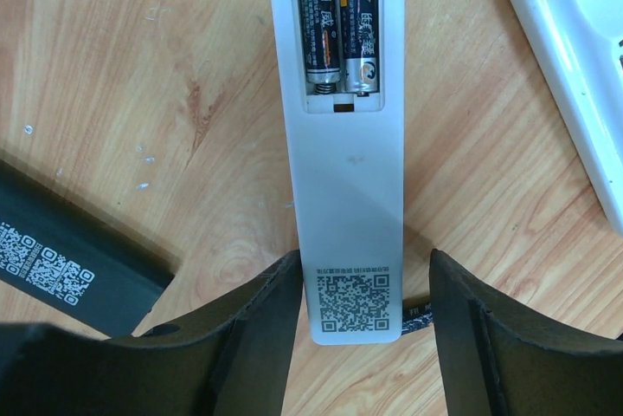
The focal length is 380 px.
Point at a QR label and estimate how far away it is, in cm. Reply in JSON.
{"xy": [352, 294], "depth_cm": 13.5}
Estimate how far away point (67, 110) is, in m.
0.126
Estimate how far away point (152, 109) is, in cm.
12.6
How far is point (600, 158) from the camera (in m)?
0.121
